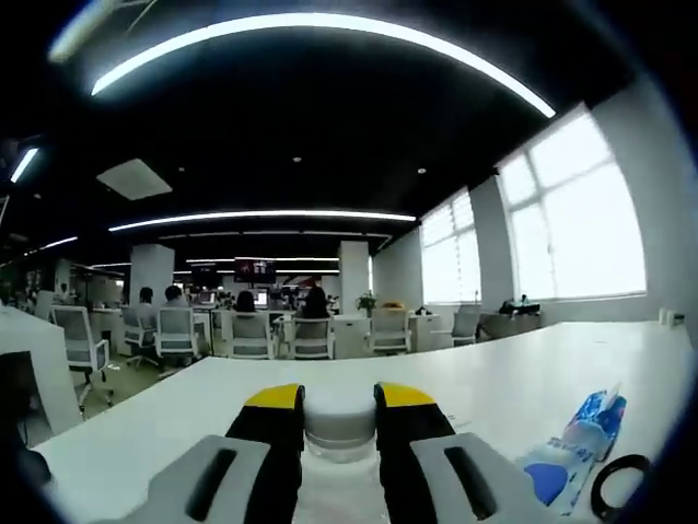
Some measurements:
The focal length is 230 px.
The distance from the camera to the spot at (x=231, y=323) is 225.1 centimeters.
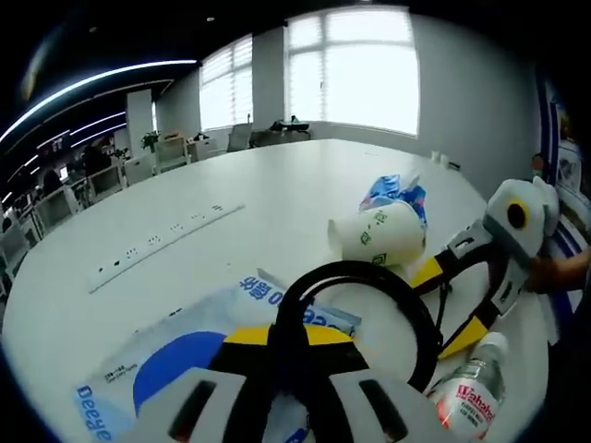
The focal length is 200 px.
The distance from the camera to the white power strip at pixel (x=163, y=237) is 25.3 centimeters.
